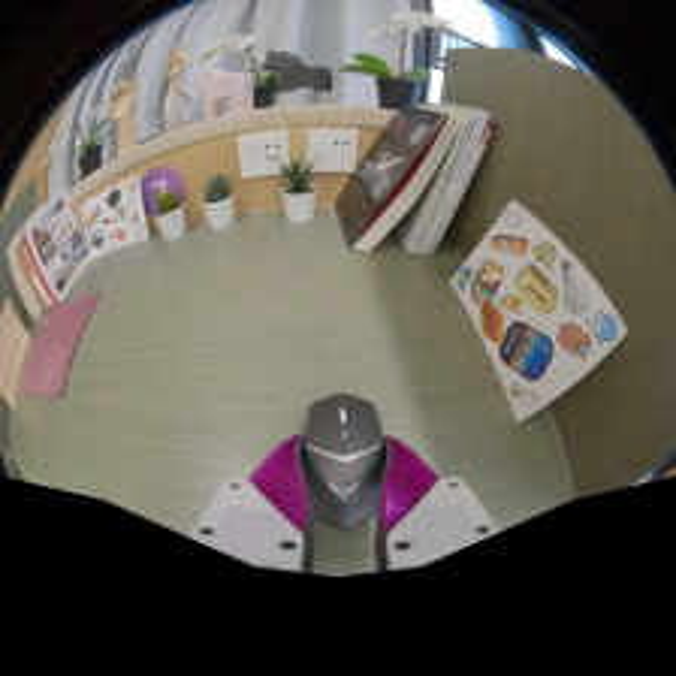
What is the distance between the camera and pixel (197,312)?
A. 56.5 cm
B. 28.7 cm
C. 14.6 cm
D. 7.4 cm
B
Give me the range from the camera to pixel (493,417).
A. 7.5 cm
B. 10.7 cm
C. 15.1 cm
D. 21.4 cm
D
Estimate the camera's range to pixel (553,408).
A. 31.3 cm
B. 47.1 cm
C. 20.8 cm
C
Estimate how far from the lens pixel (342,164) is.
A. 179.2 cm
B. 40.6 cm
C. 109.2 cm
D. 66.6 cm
B
